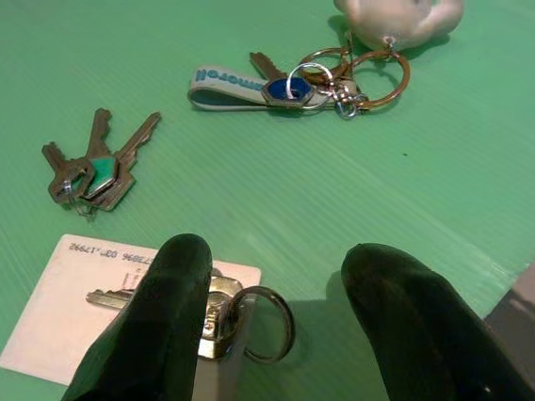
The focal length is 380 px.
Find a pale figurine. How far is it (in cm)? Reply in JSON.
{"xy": [400, 14], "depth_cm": 15.2}
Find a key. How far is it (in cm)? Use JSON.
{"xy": [221, 315], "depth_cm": 11.7}
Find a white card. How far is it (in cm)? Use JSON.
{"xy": [62, 300], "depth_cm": 13.6}
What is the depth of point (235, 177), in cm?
15.4
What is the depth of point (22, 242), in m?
0.153
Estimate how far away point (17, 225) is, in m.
0.157
